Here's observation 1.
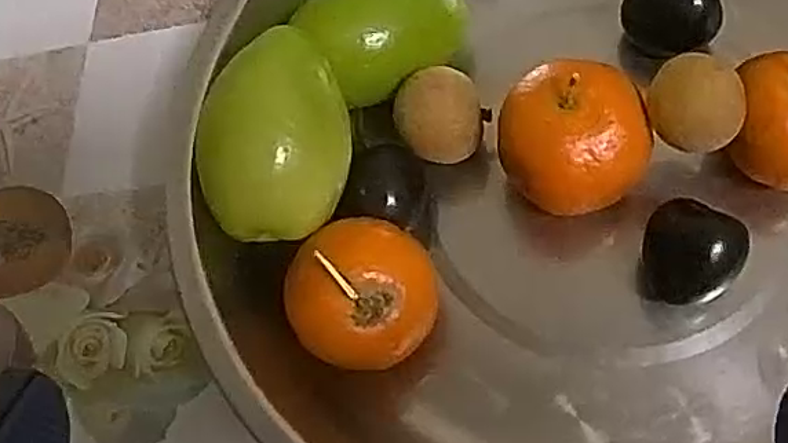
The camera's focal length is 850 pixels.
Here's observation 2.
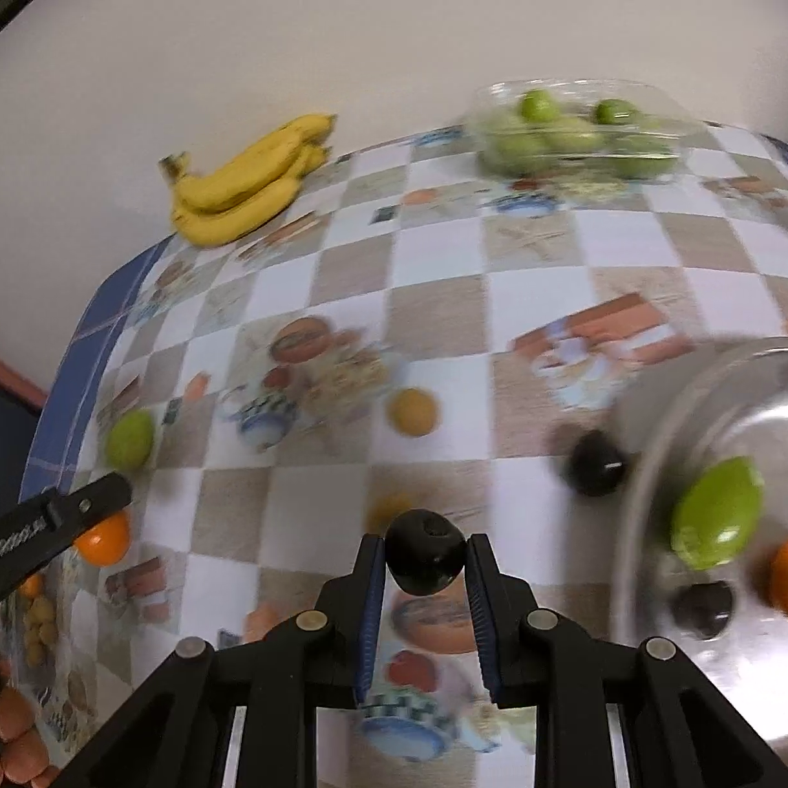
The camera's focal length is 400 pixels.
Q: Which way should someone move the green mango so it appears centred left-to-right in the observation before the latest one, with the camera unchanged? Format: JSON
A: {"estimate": "right"}
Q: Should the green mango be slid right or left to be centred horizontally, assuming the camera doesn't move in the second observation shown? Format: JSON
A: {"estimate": "left"}
